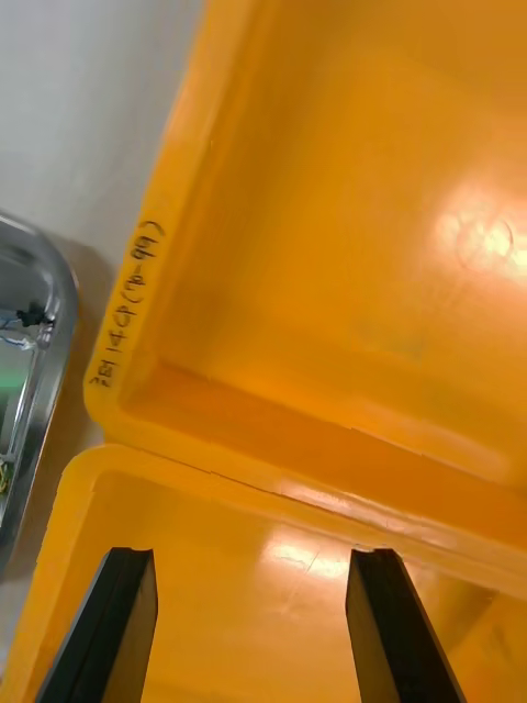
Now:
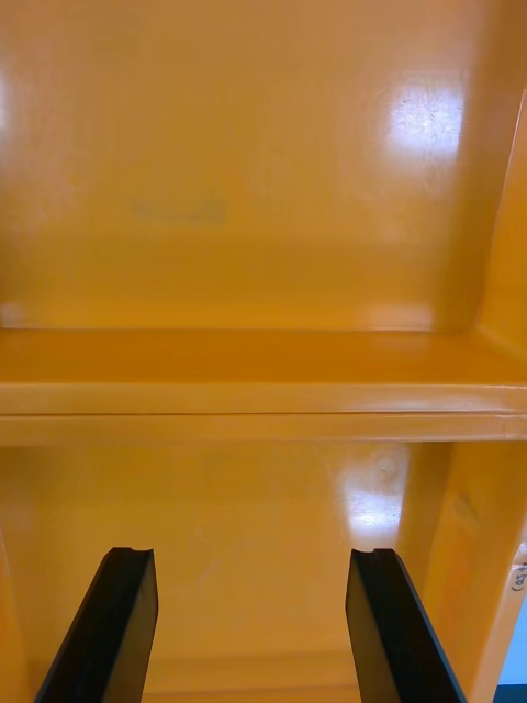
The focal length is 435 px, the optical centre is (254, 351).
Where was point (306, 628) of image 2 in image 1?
[307, 697]
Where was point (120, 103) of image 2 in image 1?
[387, 246]
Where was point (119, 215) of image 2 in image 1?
[340, 326]
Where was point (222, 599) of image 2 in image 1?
[252, 650]
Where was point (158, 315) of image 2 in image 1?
[329, 412]
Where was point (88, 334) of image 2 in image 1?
[269, 408]
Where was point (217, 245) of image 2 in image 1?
[404, 377]
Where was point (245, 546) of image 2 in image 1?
[295, 613]
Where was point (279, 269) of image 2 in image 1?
[440, 411]
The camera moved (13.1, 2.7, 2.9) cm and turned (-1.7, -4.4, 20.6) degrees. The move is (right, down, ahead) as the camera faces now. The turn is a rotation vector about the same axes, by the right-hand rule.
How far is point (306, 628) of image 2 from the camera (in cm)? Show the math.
Same point in image 1: (307, 697)
Lens distortion: too large to triangulate
Depth ≈ 33.5 cm
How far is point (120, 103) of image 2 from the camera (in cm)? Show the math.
Same point in image 1: (387, 246)
Lens distortion: small
With the camera's turn undone = (387, 246) rotated by (1.7, 4.4, -20.6) degrees = (375, 182)
Shift in x = 375 - 120 = 255 px
Pixels from centre = 375 - 254 = 121 px
Depth = (focal length × move right - pixels from centre × move ahead) / shift = (435 × 13.1 - 121 × 2.9) / 255 = (5698.5 - 350.9) / 255 = 5347.6 / 255 = 21.0 cm
